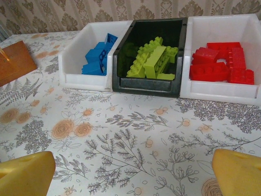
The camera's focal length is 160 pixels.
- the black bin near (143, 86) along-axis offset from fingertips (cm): 19.1
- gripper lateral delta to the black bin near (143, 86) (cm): 2.1 right
